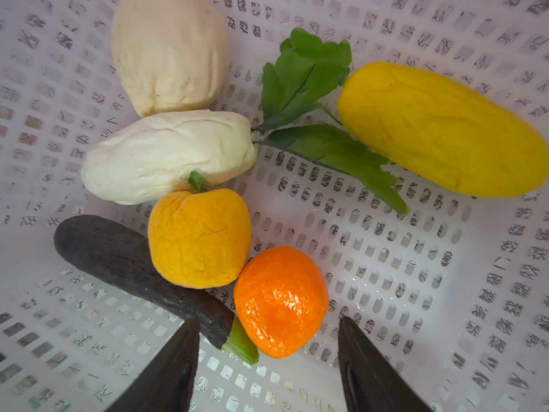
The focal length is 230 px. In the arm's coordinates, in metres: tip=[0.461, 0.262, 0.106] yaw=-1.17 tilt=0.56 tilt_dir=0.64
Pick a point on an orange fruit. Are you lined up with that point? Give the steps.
Orange fruit: pixel (280, 292)
Going straight down, the gripper lands at: (276, 298)
Offset right in the image ≈ 0.002 m
Offset up in the image ≈ 0.004 m
Image right, in the arm's axes = (cos(yaw), sin(yaw)) = (cos(-1.17), sin(-1.17)) = (0.390, -0.921)
Image up, in the arm's axes = (-sin(yaw), cos(yaw)) = (0.921, 0.390)
Move = offset right * image right + offset up * image up = 0.002 * (0.390, -0.921) + 0.004 * (0.921, 0.390) = (0.004, 0.000) m
Target = tip + move = (0.461, 0.262) + (0.004, 0.000) = (0.465, 0.262) m
Length of the move = sqrt(0.004^2 + 0.000^2) = 0.004 m
Lined up (within 0.02 m)? 0.004 < 0.02, so yes
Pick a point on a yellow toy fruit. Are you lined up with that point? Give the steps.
Yellow toy fruit: pixel (420, 117)
Going straight down, the gripper lands at: (276, 298)
Offset right in the image ≈ 0.076 m
Offset up in the image ≈ 0.092 m
Image right, in the arm's axes = (cos(yaw), sin(yaw)) = (cos(-1.17), sin(-1.17)) = (0.390, -0.921)
Image up, in the arm's axes = (-sin(yaw), cos(yaw)) = (0.921, 0.390)
Move = offset right * image right + offset up * image up = 0.076 * (0.390, -0.921) + 0.092 * (0.921, 0.390) = (0.114, -0.034) m
Target = tip + move = (0.461, 0.262) + (0.114, -0.034) = (0.575, 0.228) m
Length of the move = sqrt(0.114^2 + (-0.034)^2) = 0.119 m
Lined up (within 0.02 m)? 0.119 >= 0.02, so no
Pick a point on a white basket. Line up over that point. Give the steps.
White basket: pixel (468, 285)
Going straight down, the gripper lands at: (276, 298)
Offset right in the image ≈ 0.124 m
Offset up in the image ≈ 0.001 m
Image right, in the arm's axes = (cos(yaw), sin(yaw)) = (cos(-1.17), sin(-1.17)) = (0.390, -0.921)
Image up, in the arm's axes = (-sin(yaw), cos(yaw)) = (0.921, 0.390)
Move = offset right * image right + offset up * image up = 0.124 * (0.390, -0.921) + 0.001 * (0.921, 0.390) = (0.049, -0.114) m
Target = tip + move = (0.461, 0.262) + (0.049, -0.114) = (0.510, 0.148) m
Length of the move = sqrt(0.049^2 + (-0.114)^2) = 0.124 m
Lined up before moving (within 0.02 m)? 0.124 >= 0.02, so no
